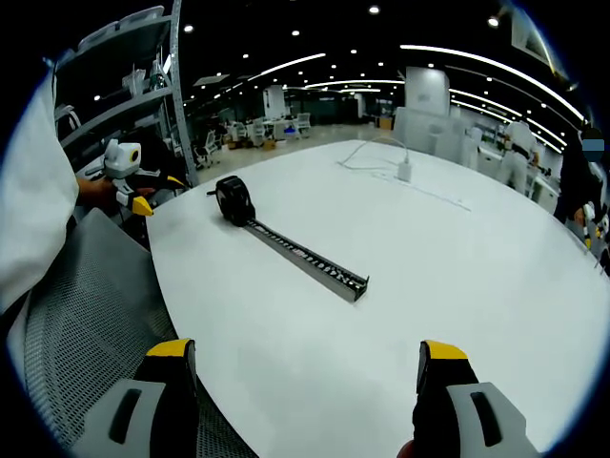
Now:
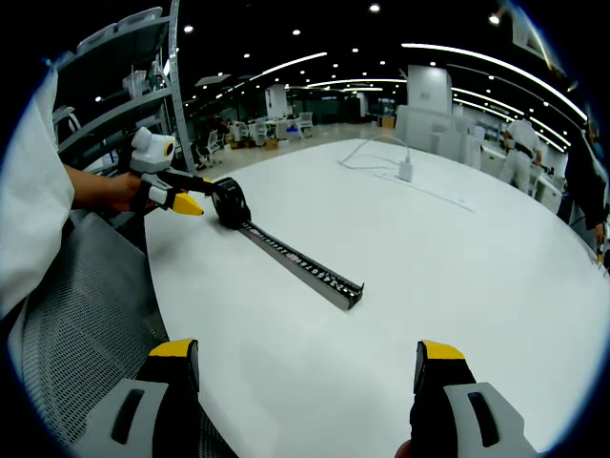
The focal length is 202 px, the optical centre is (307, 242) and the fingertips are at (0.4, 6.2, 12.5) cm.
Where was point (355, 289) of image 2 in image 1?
[360, 282]
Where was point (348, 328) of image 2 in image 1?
[352, 322]
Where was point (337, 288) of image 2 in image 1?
[344, 281]
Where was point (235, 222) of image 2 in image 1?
[240, 220]
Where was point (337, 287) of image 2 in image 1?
[343, 280]
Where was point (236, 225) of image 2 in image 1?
[241, 222]
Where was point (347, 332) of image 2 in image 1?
[351, 326]
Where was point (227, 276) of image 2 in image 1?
[233, 271]
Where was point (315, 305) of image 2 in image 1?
[319, 299]
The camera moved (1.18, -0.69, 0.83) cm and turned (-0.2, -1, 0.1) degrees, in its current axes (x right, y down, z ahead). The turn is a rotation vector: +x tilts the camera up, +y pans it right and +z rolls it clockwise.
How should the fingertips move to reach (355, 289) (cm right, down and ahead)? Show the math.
Same point in image 1: (360, 282)
Lens distortion: small
Corrected for the turn = (360, 282) rotated by (0.2, 1, -0.1) degrees = (364, 281)
Shift in x = 364 − 355 = 9 px, too small to triangulate
Estimated depth ≈ 20.8 cm
Right of the camera ≈ 5.1 cm
Down from the camera ≈ 5.0 cm
From the fingertips = (right, down, depth) − fingertips = (5.1, 5.0, 20.8) − (0.4, 6.2, 12.5) = (4.7, -1.2, 8.3) cm
Would closing now pinch that exact spot? no
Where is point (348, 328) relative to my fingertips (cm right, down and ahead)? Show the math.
Same point in image 1: (352, 322)
Lens distortion: small
Corrected for the turn = (352, 322) rotated by (0.2, 1, -0.1) degrees = (356, 321)
Shift in x = 356 − 348 = 8 px, too small to triangulate
Estimated depth ≈ 18.6 cm
Right of the camera ≈ 4.1 cm
Down from the camera ≈ 8.5 cm
From the fingertips = (right, down, depth) − fingertips = (4.1, 8.5, 18.6) − (0.4, 6.2, 12.5) = (3.7, 2.3, 6.1) cm
Would closing now pinch that exact spot? no
